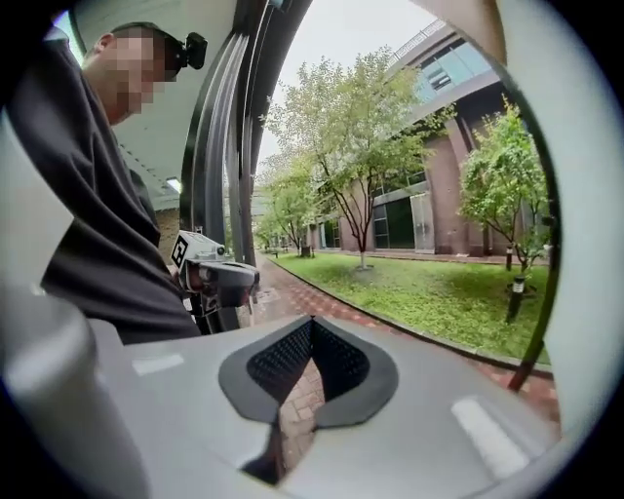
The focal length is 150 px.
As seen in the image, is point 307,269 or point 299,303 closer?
point 299,303

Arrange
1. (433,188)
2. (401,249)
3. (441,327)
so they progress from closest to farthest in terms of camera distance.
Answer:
(441,327), (433,188), (401,249)

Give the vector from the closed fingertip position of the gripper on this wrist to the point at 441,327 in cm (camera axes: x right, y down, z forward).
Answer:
(147.2, 90.1, 112.7)

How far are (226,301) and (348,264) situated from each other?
5.336m

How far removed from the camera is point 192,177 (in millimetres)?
355

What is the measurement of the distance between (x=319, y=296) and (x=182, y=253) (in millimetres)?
2937

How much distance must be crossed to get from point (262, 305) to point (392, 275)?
124.13 inches

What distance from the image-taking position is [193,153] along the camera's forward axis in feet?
1.137

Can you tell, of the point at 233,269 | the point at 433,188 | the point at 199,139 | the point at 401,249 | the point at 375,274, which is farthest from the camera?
the point at 401,249

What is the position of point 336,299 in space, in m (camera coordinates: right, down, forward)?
(0.444, 1.038, 2.667)

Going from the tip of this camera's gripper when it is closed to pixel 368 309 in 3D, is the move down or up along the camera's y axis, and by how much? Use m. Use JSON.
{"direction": "down", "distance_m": 0.942}

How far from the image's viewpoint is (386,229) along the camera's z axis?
7317 millimetres

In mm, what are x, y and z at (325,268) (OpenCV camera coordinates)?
(423, 850, 5238)

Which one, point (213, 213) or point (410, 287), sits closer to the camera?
point (213, 213)

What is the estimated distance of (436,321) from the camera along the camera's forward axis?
137.7 centimetres

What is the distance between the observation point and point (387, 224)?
7.239m

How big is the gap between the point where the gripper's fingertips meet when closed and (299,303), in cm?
280.1

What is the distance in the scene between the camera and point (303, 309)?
243.8 centimetres

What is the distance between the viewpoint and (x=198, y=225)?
37.5 cm

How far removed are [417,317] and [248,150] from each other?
4.182 meters

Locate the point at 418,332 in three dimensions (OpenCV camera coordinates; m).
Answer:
(1.158, 0.968, 1.270)

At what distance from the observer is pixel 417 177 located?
5.421 m

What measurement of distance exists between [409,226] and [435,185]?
2.127 meters

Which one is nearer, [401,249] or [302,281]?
[302,281]

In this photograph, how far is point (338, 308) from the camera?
2317 mm

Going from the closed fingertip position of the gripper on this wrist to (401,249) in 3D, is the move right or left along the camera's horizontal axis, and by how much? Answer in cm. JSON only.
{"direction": "right", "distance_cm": 432.5}

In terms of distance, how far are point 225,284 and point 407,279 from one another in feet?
12.070
